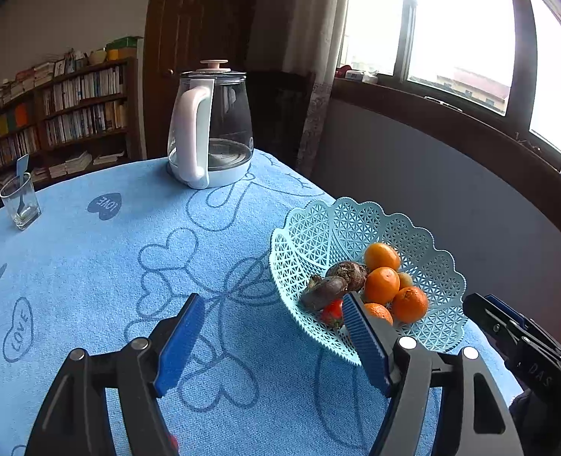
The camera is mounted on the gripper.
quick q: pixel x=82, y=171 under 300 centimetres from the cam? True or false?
True.

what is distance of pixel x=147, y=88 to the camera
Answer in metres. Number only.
1.360

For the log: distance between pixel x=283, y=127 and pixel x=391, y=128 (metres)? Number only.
0.593

